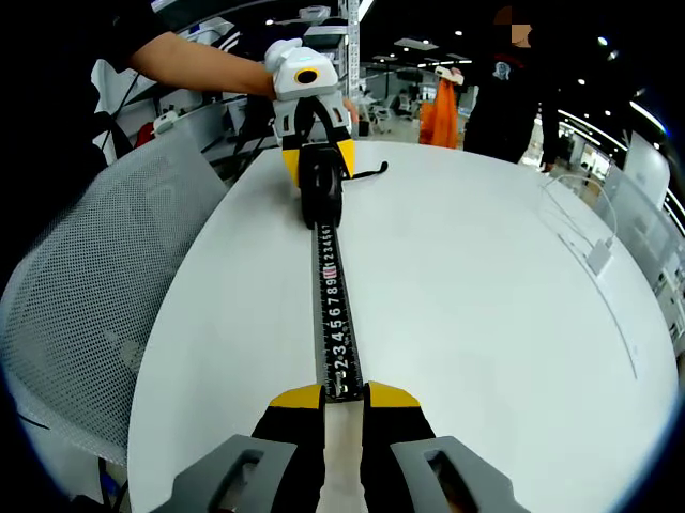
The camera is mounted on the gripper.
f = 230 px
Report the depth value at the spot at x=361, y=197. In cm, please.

Depth: 30.2 centimeters.

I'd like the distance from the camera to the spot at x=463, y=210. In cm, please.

Depth: 29.2 centimeters.

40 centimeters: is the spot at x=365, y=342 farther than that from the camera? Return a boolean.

false

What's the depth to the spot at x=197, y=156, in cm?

Roughly 29.4 centimeters from the viewpoint.

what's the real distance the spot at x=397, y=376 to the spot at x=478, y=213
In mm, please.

I get 274 millimeters.

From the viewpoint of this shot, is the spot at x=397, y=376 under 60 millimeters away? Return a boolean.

false

